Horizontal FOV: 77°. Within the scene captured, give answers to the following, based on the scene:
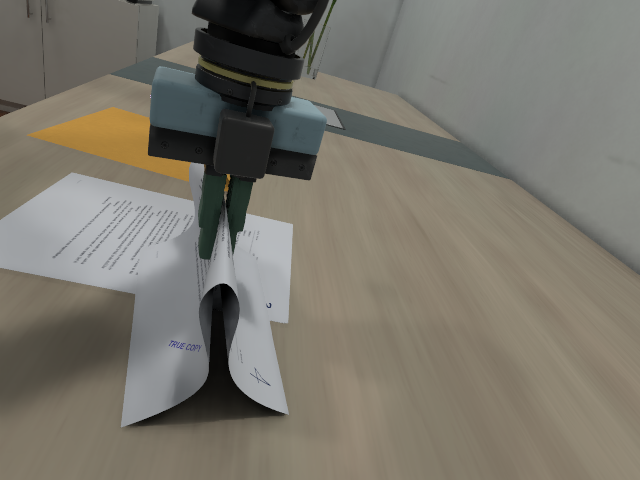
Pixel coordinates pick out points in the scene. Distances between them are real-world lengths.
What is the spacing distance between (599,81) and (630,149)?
0.754ft

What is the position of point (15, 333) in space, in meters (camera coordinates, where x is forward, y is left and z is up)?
(0.296, 0.226, -0.069)

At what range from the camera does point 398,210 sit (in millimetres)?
739

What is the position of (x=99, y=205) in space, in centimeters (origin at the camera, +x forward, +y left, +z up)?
(47.3, 26.1, 4.1)

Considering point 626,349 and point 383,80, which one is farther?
point 383,80

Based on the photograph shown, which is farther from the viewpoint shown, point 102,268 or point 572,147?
point 572,147

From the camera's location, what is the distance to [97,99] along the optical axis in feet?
2.644

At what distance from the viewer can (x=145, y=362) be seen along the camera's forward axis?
0.299 metres

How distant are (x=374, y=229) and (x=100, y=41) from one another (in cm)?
241.8

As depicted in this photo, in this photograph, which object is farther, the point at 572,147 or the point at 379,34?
the point at 379,34

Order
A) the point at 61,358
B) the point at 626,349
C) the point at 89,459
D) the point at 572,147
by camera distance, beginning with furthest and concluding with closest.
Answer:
the point at 572,147
the point at 626,349
the point at 61,358
the point at 89,459

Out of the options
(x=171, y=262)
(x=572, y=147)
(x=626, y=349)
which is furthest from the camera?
(x=572, y=147)

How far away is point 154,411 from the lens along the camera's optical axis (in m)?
0.263

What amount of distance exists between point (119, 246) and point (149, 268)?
5.2 cm

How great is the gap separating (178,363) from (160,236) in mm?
205

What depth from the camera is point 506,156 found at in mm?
1303

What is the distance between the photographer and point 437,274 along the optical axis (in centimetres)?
56.3

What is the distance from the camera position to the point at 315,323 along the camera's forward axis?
1.312 feet

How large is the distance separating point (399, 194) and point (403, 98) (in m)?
1.732

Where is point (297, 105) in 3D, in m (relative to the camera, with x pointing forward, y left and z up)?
(0.278, 0.016, 0.093)

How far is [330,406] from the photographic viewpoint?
318 mm

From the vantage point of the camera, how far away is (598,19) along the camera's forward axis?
1.042m

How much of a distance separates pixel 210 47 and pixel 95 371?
23.5cm
